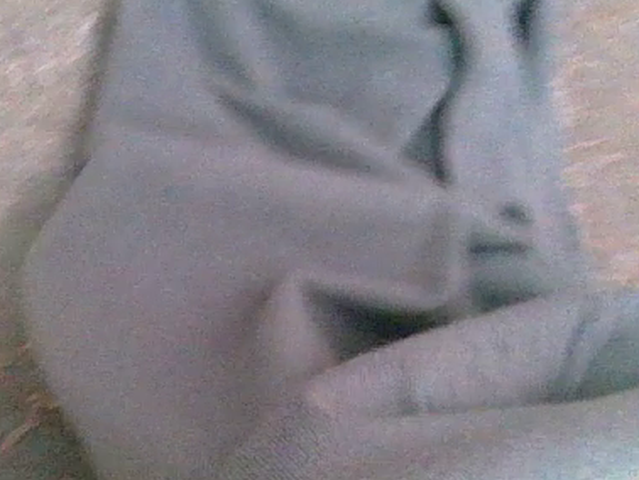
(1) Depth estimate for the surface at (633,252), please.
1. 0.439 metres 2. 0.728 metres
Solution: 1. 0.439 metres
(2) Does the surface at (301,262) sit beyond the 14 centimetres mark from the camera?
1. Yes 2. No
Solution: 1. Yes
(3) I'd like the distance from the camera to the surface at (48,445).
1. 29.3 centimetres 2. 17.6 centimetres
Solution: 2. 17.6 centimetres
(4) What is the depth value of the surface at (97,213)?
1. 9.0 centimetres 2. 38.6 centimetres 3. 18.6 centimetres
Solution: 3. 18.6 centimetres
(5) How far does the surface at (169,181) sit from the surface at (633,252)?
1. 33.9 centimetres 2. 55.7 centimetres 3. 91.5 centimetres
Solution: 1. 33.9 centimetres
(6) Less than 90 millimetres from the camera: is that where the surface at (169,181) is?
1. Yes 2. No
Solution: 2. No
